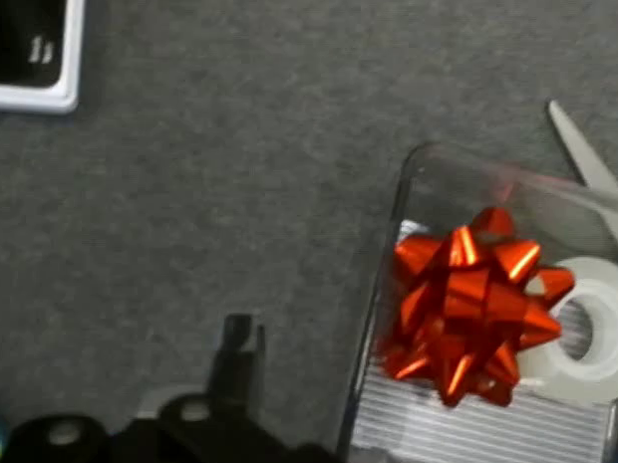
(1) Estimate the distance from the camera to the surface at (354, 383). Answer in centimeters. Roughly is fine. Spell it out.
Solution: twenty-six centimetres
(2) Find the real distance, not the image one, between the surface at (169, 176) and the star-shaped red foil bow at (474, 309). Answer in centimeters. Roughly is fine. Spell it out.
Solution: twelve centimetres
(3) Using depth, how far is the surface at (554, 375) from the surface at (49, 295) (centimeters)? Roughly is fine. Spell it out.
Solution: eighteen centimetres
